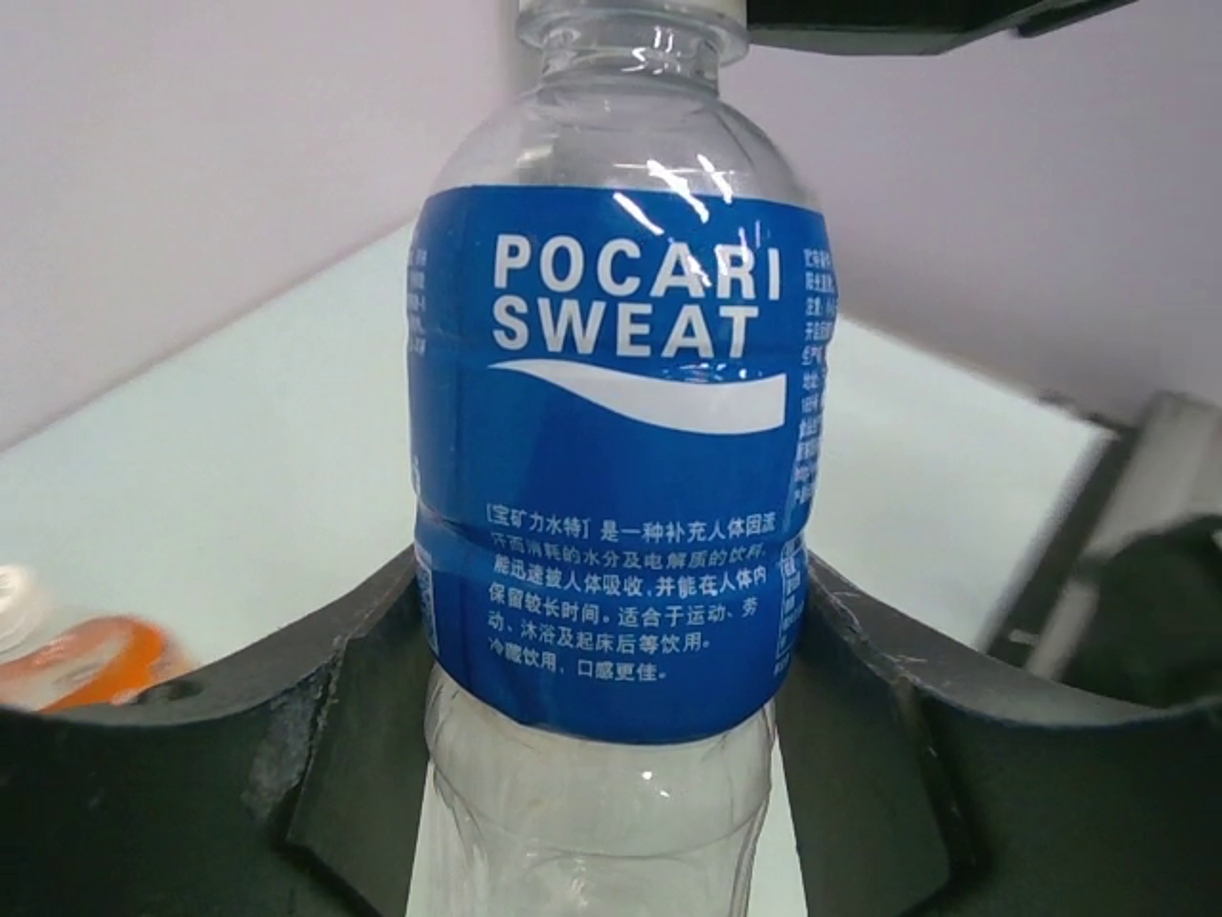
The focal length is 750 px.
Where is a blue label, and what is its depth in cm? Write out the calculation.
Location: (617, 344)
Edges: (601, 738), (627, 191)
Apparent size = √((627 - 601)² + (738 - 191)²) = 548 px
Actual size ≈ 7.1 cm
Distance = focal length × actual size / apparent size = 750 × 7.1 / 548 = 9.7 cm
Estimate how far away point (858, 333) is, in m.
0.686
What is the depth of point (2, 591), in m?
0.274
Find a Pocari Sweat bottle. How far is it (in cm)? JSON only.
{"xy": [621, 287], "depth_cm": 8.9}
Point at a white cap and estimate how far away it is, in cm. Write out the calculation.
Location: (23, 600)
Edges: (25, 568), (25, 639)
Apparent size = 639 - 568 = 71 px
Actual size ≈ 2.6 cm
Distance = focal length × actual size / apparent size = 750 × 2.6 / 71 = 27.5 cm
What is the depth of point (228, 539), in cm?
55.8
